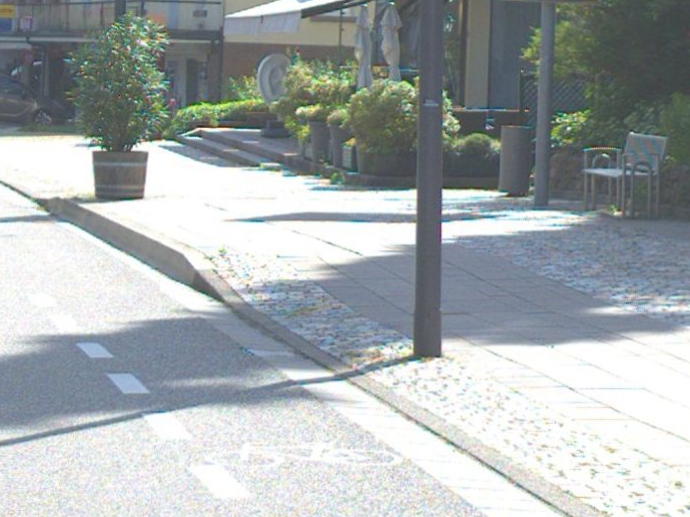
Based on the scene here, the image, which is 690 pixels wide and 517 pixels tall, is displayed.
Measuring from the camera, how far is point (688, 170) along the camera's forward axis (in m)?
33.4

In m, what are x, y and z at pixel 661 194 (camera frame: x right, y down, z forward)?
(3.08, -0.63, 33.30)

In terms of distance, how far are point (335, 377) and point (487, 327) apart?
3029 millimetres

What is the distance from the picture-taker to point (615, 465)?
44.9 feet

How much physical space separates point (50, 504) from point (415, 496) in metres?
1.34

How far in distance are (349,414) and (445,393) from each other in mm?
1351

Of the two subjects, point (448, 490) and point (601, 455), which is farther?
point (601, 455)

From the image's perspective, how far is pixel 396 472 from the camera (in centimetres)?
1324

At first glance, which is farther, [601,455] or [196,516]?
[601,455]

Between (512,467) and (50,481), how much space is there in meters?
1.92

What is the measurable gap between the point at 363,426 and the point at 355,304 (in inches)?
283

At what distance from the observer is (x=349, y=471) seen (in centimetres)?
1324

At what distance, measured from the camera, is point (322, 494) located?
40.8ft

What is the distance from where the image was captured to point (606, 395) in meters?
16.7

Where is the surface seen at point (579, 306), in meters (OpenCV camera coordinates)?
(1.50, 0.31, 21.84)

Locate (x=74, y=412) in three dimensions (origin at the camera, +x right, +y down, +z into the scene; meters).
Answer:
(-1.22, 0.69, 15.41)

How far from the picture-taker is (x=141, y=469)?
13.3 m

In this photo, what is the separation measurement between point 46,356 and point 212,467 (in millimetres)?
5052

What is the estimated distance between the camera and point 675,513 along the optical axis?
39.8 ft

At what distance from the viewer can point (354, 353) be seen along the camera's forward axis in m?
18.8
